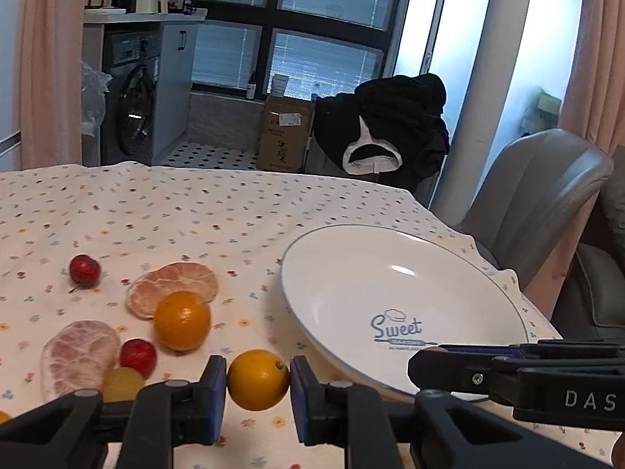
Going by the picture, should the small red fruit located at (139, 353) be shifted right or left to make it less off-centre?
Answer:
Right.
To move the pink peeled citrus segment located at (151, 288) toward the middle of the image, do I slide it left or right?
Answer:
Right.
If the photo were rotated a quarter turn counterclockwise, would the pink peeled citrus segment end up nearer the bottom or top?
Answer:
Bottom.
